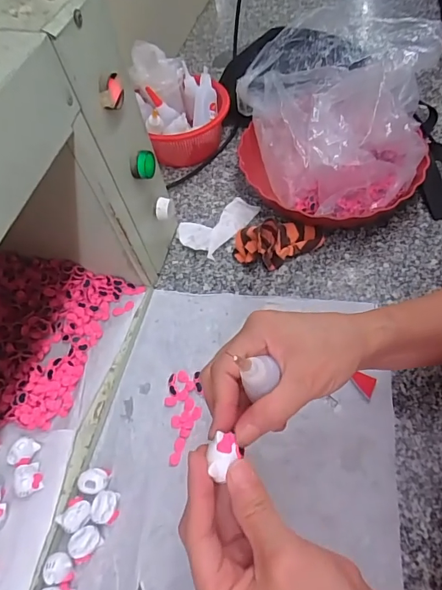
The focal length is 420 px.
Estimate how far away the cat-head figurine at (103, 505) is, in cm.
37.0
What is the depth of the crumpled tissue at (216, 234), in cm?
55.4
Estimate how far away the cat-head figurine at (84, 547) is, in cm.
35.5
